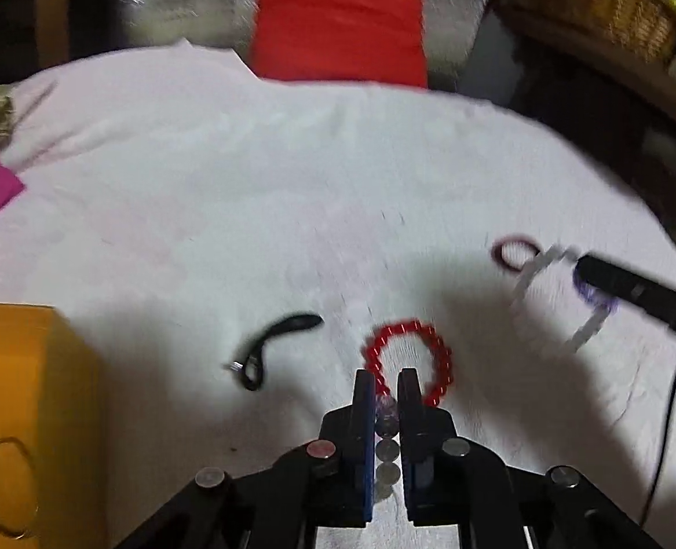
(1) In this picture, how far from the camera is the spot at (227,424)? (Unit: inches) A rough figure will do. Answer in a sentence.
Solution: The picture puts the spot at (227,424) at a depth of 7 inches.
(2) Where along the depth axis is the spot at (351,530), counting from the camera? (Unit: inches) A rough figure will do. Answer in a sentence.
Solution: The range from the camera to the spot at (351,530) is 6 inches.
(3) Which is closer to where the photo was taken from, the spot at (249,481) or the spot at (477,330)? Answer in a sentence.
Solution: Of the spot at (477,330) and the spot at (249,481), the one nearer the lens is the spot at (249,481).
